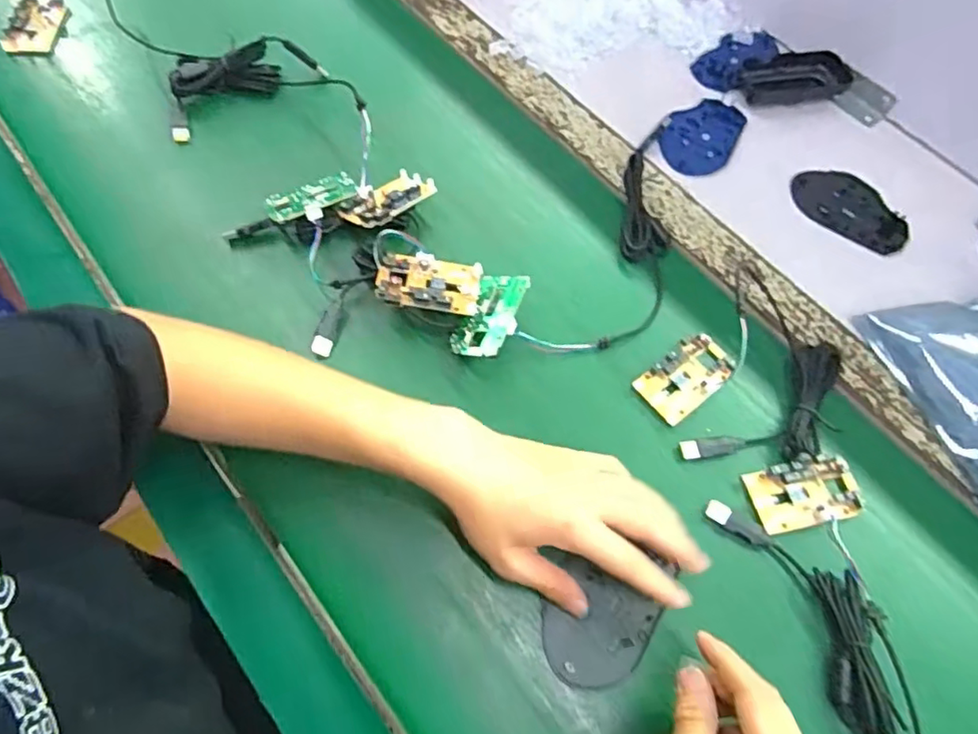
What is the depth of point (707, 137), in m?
0.583
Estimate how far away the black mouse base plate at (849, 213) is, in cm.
56.0
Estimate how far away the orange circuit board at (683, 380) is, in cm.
47.0
